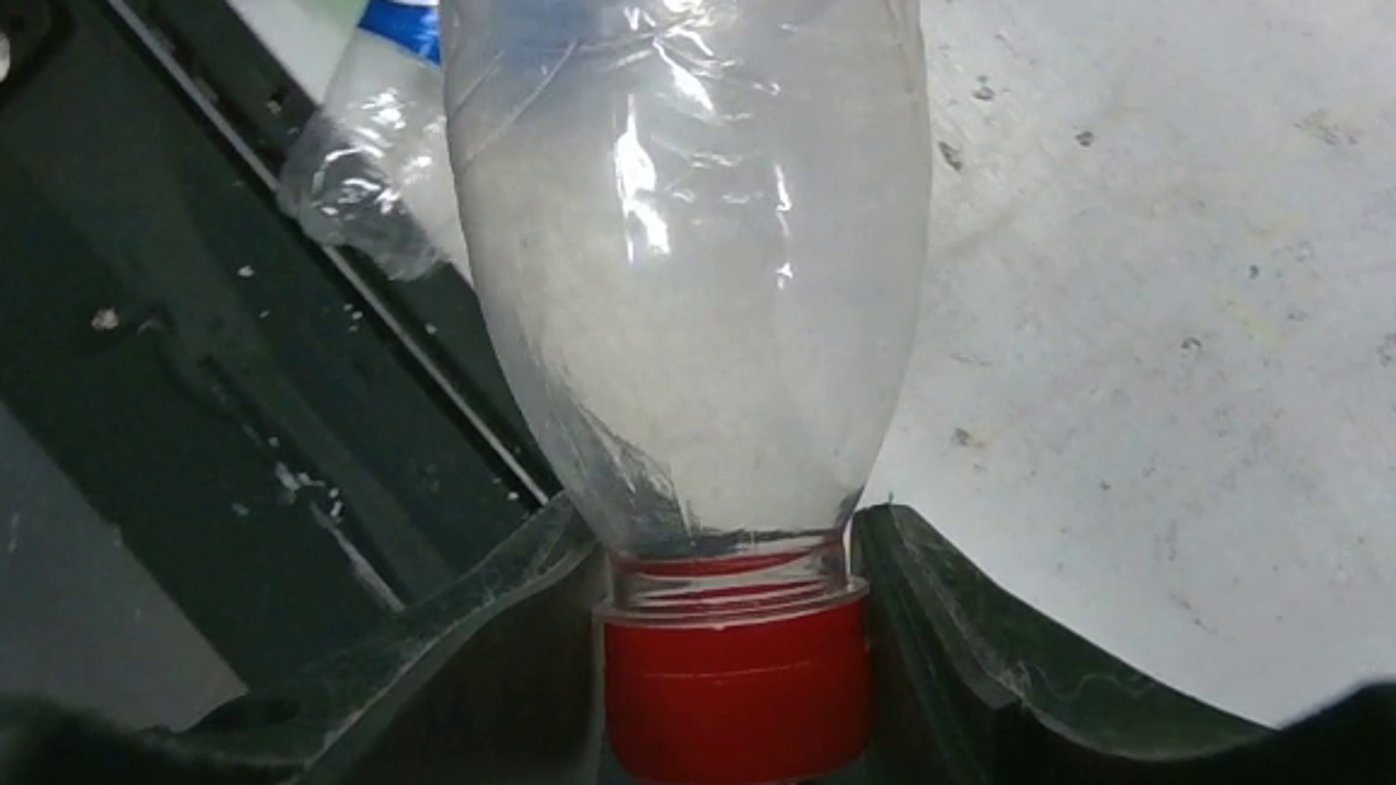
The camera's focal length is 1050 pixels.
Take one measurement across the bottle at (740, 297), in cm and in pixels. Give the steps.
Actual size ≈ 4.9 cm
Opposite edges: (479, 297), (916, 297)
Size in the image = 916 - 479 = 437 px
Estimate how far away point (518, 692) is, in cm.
7.9
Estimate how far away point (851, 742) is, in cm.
11.1
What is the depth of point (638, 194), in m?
0.105
